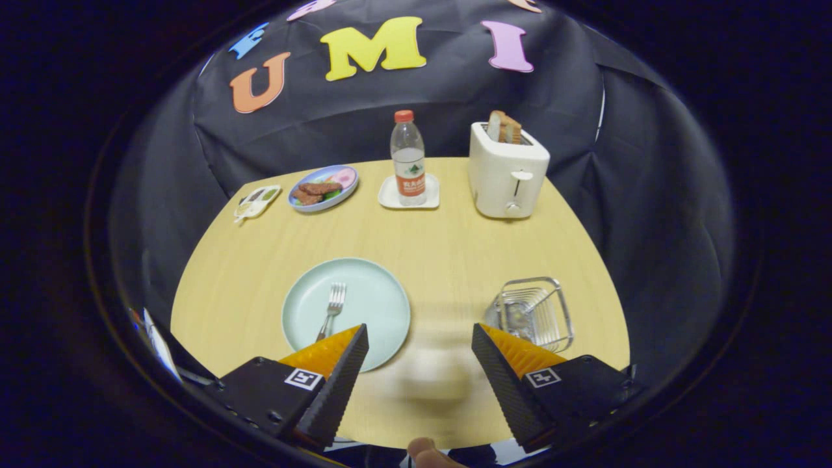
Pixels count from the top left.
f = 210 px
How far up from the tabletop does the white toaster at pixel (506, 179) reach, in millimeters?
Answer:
172
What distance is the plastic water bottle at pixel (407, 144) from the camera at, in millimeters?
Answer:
332
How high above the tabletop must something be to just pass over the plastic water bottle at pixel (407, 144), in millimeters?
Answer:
229
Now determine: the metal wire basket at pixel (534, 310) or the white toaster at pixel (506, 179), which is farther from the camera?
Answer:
white toaster
